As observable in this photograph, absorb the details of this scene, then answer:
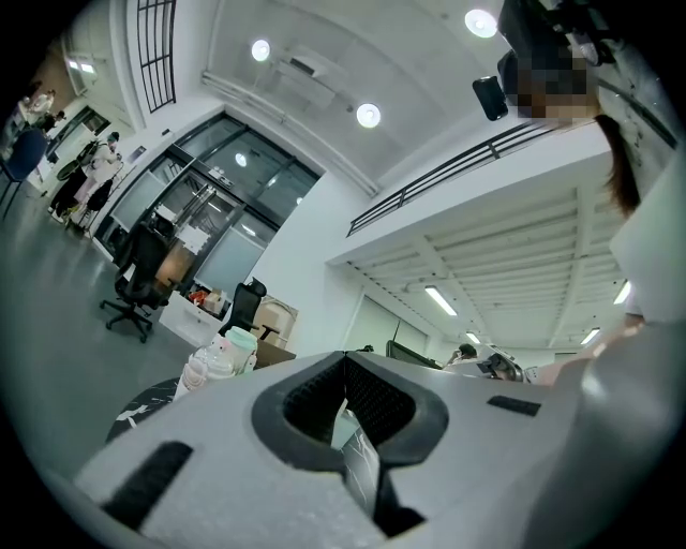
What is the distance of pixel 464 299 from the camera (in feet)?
9.341

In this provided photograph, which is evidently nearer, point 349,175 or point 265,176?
point 265,176

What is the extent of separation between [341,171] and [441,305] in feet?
13.041

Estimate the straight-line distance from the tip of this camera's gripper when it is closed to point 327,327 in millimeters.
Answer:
3329

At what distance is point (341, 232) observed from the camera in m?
3.743

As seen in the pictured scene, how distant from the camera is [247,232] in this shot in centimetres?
298.2

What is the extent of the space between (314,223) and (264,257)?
132.1 cm

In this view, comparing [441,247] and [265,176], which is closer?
[441,247]

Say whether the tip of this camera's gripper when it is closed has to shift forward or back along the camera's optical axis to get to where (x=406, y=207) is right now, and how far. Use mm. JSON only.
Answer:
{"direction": "forward", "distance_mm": 1868}

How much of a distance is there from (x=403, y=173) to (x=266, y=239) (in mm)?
3534

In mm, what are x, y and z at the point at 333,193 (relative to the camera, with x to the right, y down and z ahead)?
(-244, -2021, 3812)

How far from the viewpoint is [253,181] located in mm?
3085

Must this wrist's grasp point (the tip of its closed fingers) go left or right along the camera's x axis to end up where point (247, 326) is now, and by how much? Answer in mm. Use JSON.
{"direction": "left", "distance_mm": 1024}

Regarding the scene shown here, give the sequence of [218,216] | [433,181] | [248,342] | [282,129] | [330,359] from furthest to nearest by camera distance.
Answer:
[282,129] → [218,216] → [433,181] → [248,342] → [330,359]

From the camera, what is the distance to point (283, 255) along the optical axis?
119.26 inches

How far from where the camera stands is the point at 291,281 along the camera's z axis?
3.025 metres

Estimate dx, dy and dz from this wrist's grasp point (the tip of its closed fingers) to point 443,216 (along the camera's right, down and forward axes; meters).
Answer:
(0.995, -0.638, 1.324)

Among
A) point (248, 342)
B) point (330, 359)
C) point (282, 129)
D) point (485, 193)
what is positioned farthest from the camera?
point (282, 129)

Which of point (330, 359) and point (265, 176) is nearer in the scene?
point (330, 359)

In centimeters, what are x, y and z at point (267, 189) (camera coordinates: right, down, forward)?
(-172.9, -192.7, 323.7)

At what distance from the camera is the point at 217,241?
2637 mm

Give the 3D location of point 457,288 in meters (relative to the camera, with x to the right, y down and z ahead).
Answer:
(2.119, 0.282, 2.660)

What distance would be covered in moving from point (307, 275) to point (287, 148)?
3322 mm

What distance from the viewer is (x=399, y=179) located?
3.529 m

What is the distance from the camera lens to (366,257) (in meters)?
3.268

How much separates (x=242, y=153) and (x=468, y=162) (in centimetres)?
454.7

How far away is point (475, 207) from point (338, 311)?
2975mm
